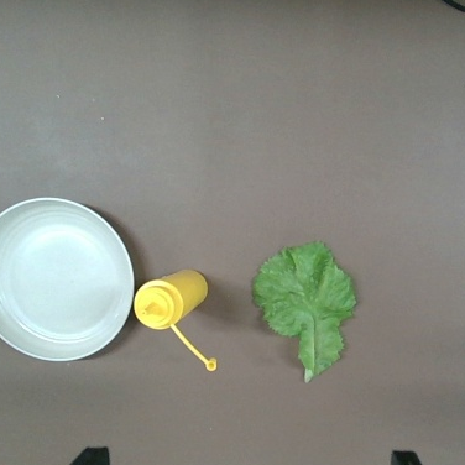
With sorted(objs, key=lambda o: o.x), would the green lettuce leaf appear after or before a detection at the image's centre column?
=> After
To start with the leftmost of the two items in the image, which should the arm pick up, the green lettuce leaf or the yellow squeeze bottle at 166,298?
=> The yellow squeeze bottle
